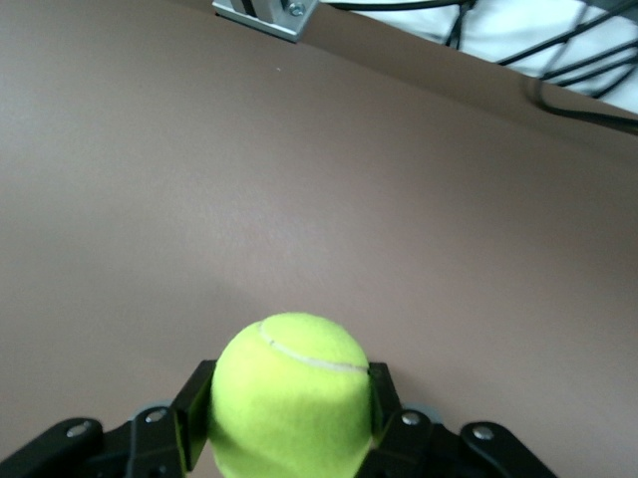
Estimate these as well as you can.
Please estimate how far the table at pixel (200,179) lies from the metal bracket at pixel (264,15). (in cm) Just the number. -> 13.3
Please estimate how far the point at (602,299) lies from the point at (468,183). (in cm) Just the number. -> 10.3
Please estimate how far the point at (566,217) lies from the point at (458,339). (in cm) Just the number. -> 10.2
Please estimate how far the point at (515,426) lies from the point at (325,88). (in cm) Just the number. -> 24.8
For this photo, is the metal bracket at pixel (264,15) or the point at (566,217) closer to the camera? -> point at (566,217)
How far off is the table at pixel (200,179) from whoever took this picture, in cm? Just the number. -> 27.1
